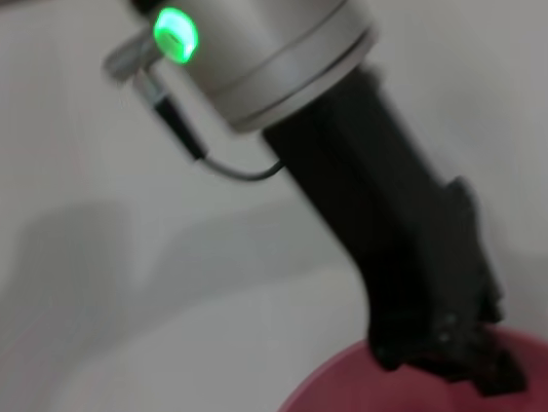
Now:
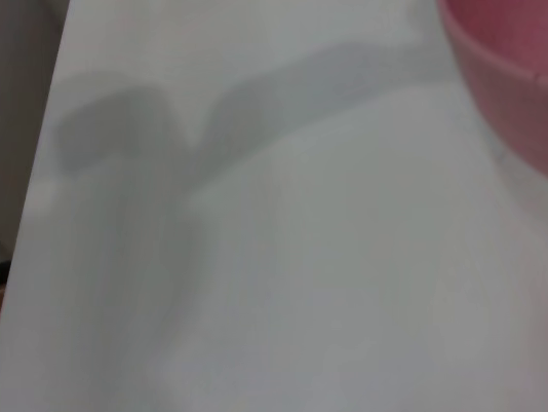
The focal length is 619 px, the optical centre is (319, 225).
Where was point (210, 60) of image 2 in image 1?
[46, 183]
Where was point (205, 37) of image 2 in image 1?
[40, 158]
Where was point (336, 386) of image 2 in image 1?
out of view
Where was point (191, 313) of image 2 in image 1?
out of view
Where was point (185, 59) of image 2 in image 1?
[22, 183]
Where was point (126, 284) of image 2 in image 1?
out of view
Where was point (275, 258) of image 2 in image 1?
[113, 388]
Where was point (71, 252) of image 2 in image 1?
out of view
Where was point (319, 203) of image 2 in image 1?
[150, 330]
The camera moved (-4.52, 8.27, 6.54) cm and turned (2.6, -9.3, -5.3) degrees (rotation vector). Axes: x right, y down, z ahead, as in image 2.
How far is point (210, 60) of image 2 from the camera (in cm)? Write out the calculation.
In image 1: (46, 183)
Lens distortion: small
With the camera's turn undone = (46, 183) rotated by (-2.6, 9.3, 5.3) degrees = (163, 194)
Disparity in y = 194 - 60 = 134 px
Pixels from centre = 194 - 225 = -31 px
Depth = (focal length * move down - pixels from centre * move ahead) / disparity = (619 * 8.27 - (-31) * 6.54) / 134 = (5119.13 - (-202.74)) / 134 = 5321.87 / 134 = 39.7 cm
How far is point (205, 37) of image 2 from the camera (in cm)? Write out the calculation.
In image 1: (40, 158)
Lens distortion: small
With the camera's turn undone = (40, 158) rotated by (-2.6, 9.3, 5.3) degrees = (160, 170)
Disparity in y = 170 - 37 = 133 px
Pixels from centre = 170 - 225 = -55 px
Depth = (focal length * move down - pixels from centre * move ahead) / disparity = (619 * 8.27 - (-55) * 6.54) / 133 = (5119.13 - (-359.7)) / 133 = 5478.83 / 133 = 41.2 cm
